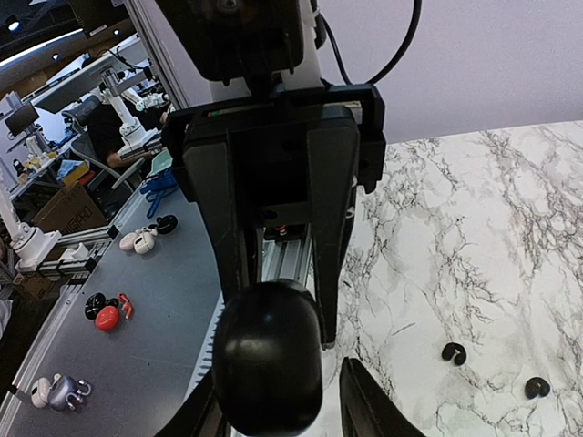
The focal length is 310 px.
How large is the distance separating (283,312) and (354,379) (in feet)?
0.10

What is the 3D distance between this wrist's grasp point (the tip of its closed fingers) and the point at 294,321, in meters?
0.04

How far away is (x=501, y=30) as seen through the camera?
0.45m

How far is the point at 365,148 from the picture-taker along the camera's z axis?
139 mm

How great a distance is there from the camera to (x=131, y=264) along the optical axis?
1.893 ft

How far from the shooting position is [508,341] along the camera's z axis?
247mm

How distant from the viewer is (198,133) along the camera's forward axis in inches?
4.79

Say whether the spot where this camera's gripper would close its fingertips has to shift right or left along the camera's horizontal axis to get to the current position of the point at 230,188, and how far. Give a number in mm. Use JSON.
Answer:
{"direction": "left", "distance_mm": 20}

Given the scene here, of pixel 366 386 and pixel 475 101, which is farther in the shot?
pixel 475 101

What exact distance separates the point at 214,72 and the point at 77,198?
9.174ft

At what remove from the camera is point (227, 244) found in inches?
4.24

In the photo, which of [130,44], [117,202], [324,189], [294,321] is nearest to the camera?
[294,321]

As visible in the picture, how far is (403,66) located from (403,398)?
58.5cm

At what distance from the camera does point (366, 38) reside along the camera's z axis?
1.765 ft

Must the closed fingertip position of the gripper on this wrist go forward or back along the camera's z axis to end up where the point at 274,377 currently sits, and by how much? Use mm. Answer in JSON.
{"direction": "back", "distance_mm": 29}

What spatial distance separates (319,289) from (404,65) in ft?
2.00

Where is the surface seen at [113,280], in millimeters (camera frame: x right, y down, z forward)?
(-339, 128, 555)

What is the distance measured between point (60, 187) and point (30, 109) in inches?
35.63

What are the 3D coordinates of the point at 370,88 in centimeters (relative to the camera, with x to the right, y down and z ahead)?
(3.8, -5.6, 12.7)

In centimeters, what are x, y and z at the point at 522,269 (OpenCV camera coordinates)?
(28.6, 6.4, 29.8)

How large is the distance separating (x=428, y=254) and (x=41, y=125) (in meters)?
3.85

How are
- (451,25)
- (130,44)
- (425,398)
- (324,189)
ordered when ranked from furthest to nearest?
(130,44) → (451,25) → (425,398) → (324,189)

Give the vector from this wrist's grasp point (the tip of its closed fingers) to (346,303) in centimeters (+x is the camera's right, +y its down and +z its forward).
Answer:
(7.4, 5.2, 26.8)

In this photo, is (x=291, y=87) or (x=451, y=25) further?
(x=451, y=25)

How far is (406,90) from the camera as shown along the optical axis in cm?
58.9

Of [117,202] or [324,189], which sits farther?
[117,202]

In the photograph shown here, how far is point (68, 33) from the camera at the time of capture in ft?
12.35
